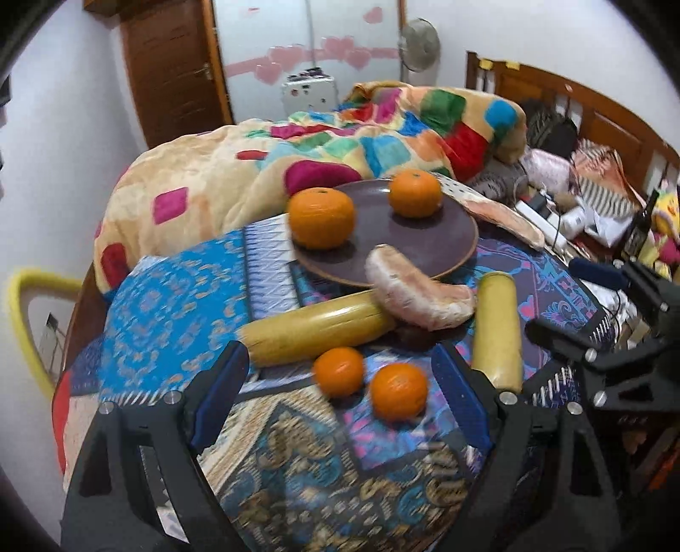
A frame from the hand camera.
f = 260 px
> From the camera, how far is the spot at (x=339, y=249) (cm)? Roughly is fine.
26 centimeters.
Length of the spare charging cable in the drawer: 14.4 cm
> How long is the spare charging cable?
The spare charging cable is 14.4 cm long.
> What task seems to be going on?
Sorting or picking up fruit
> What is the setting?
It's a bedroom, with items laid out on patterned cloths on a bed.
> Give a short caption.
A gripper reaches toward oranges and other produce around a dark plate on colorful patterned fabric.
